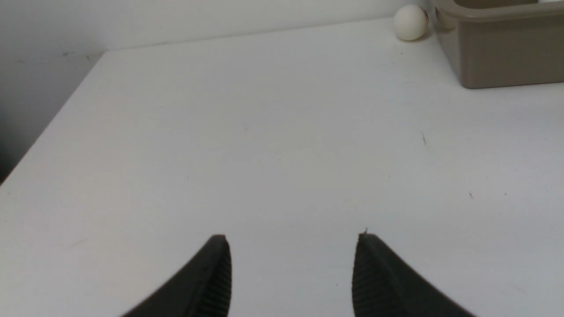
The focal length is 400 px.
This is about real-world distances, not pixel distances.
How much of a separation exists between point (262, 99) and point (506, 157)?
9.78 inches

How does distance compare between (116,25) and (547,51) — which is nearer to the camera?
(547,51)

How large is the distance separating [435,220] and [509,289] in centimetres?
6.5

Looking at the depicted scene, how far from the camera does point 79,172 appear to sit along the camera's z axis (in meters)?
0.395

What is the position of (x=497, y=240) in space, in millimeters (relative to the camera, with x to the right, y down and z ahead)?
(145, 53, 273)

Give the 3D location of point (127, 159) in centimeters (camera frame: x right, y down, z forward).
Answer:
(-15.7, -0.4, 39.9)

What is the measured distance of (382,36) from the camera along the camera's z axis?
52.1 centimetres

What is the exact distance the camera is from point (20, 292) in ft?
0.965

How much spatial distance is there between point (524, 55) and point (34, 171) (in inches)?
19.06

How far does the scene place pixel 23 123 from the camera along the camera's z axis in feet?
2.355

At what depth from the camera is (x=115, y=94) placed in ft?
1.658

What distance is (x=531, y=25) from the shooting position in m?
0.331

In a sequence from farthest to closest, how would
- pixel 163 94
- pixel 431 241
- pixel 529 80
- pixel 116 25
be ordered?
pixel 116 25 → pixel 163 94 → pixel 529 80 → pixel 431 241

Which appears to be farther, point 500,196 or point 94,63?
point 94,63

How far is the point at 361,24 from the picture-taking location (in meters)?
0.554

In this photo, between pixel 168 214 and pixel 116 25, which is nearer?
pixel 168 214

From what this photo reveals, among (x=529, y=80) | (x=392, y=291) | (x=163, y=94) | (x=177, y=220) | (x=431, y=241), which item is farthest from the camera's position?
(x=163, y=94)

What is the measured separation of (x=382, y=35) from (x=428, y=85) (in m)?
0.133

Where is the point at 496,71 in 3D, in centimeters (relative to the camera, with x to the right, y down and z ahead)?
(20.1, -8.7, 37.9)

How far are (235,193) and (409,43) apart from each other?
0.305 m

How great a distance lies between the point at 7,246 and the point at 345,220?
27.9 cm

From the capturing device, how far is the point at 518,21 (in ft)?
1.079

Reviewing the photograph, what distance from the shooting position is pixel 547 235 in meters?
0.270
